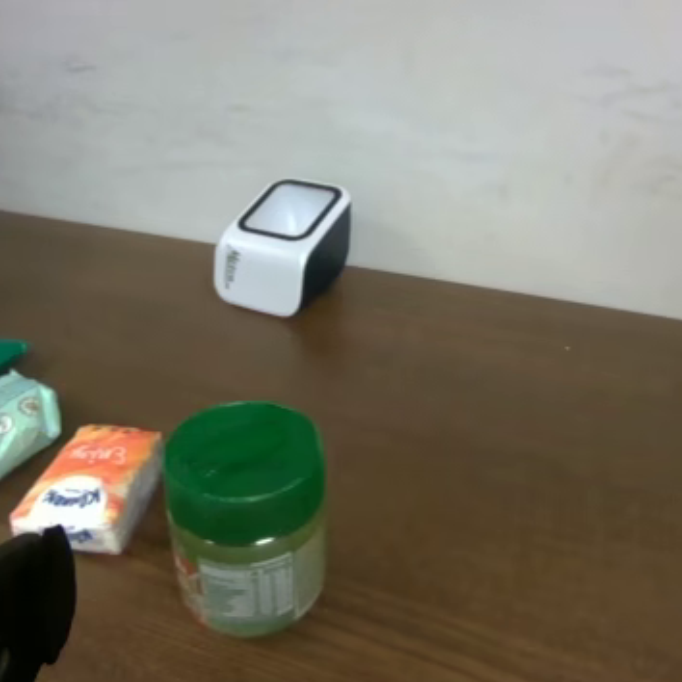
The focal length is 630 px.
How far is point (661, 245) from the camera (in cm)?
56.6
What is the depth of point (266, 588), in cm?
25.7
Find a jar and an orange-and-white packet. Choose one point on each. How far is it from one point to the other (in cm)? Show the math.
Jar: pixel (243, 453), depth ≈ 25.3 cm
Orange-and-white packet: pixel (89, 498), depth ≈ 31.0 cm
Offset in the image plane ≈ 9.4 cm
Depth offset = 31.0 - 25.3 = 5.7 cm
Total distance = sqrt(offset in the image plane^2 + depth offset^2) = sqrt(9.4^2 + 5.7^2) = 11.0 cm
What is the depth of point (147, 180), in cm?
69.3
